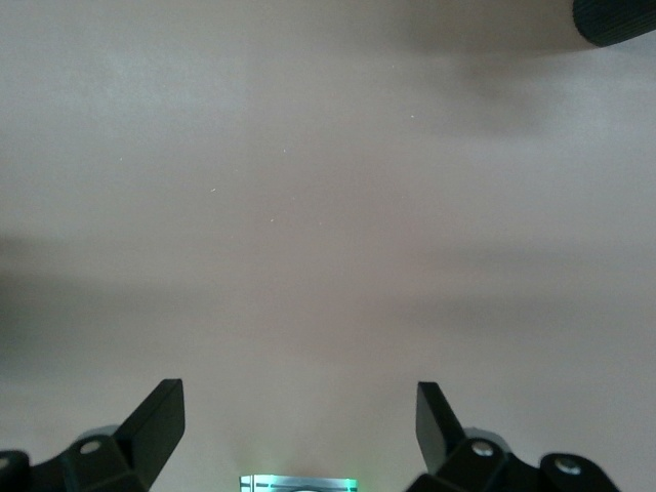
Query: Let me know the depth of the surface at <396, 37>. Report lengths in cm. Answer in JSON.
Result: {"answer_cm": 49.4}
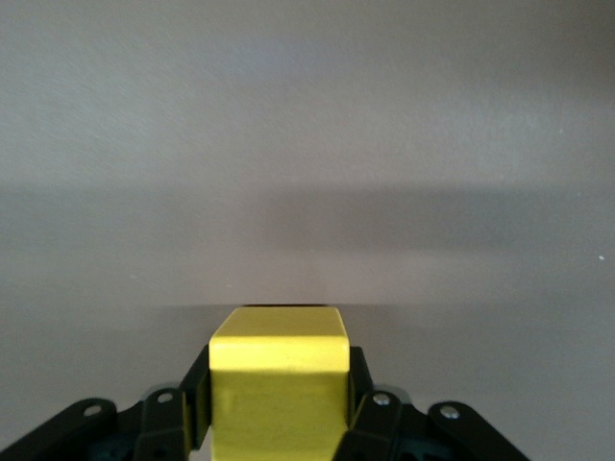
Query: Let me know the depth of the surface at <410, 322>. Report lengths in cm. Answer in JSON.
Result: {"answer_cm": 18.6}
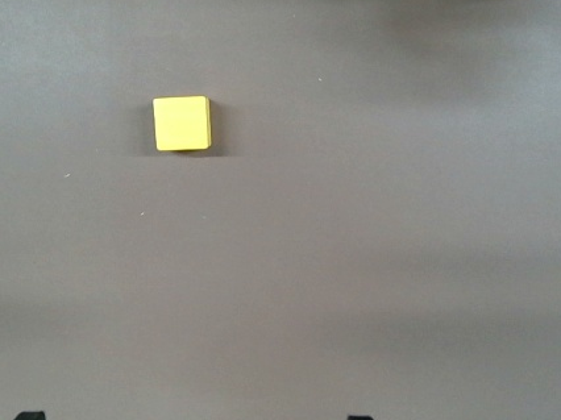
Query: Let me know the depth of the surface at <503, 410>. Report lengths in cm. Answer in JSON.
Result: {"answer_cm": 61.0}
